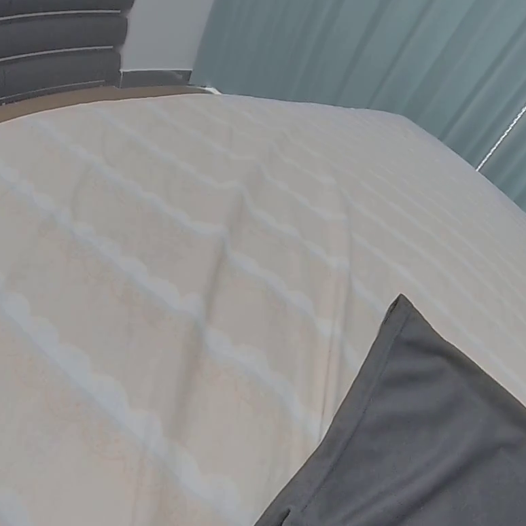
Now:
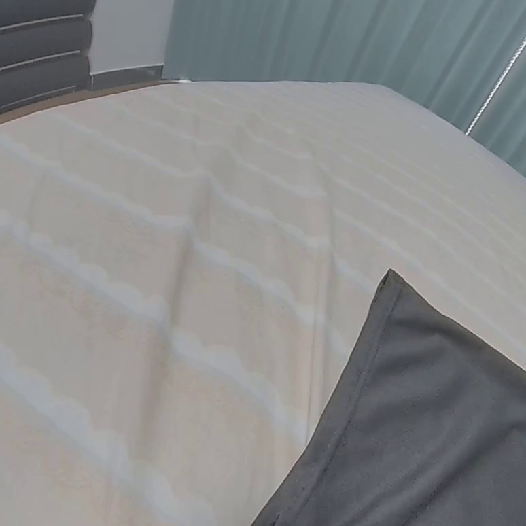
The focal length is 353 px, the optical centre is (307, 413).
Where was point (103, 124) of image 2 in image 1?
[144, 126]
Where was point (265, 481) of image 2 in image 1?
[282, 469]
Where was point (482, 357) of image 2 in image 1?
[477, 381]
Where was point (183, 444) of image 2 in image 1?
[211, 428]
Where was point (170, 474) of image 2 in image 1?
[198, 454]
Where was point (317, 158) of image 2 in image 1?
[340, 183]
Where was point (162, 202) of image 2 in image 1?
[198, 209]
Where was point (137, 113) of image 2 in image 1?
[175, 120]
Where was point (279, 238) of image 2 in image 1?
[303, 255]
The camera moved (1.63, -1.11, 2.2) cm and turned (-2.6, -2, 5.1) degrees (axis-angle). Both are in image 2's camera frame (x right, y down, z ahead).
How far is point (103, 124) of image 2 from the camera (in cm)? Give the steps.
Same point in image 1: (144, 126)
Lens distortion: too large to triangulate
Depth ≈ 29.0 cm
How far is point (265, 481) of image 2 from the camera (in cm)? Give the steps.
Same point in image 1: (282, 469)
Lens distortion: small
With the camera's turn undone = (282, 469) rotated by (2.6, 2, -5.1) degrees = (299, 454)
Parallax in x = 299 - 265 = 34 px
Pixels from centre = 299 - 307 = -8 px
Depth = (focal length · move right - pixels from centre · move ahead) / parallax = (353 · 1.63 - (-8) · 2.2) / 34 = (575.39 - (-17.6)) / 34 = 592.99 / 34 = 17.4 cm
